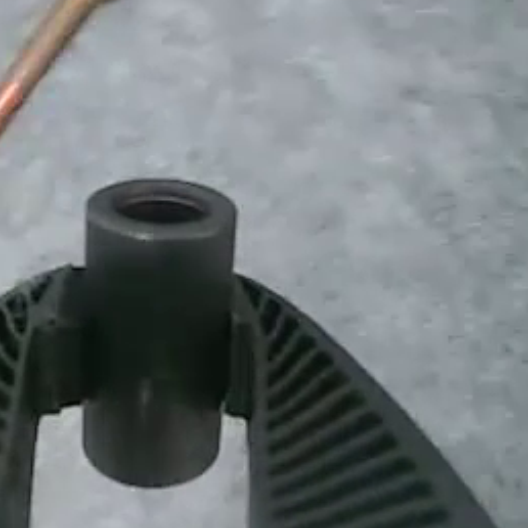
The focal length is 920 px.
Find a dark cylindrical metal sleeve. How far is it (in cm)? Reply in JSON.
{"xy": [160, 238], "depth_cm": 11.4}
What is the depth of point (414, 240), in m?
0.28
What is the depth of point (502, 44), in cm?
28.6
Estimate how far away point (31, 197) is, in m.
0.31
